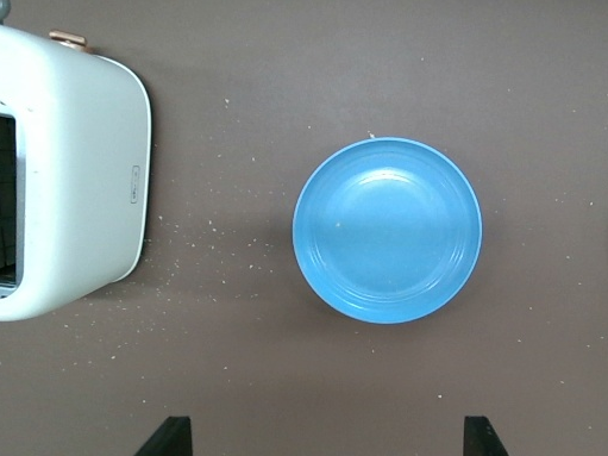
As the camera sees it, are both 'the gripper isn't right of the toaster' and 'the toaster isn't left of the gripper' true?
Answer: no
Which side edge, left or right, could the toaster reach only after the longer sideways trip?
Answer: right
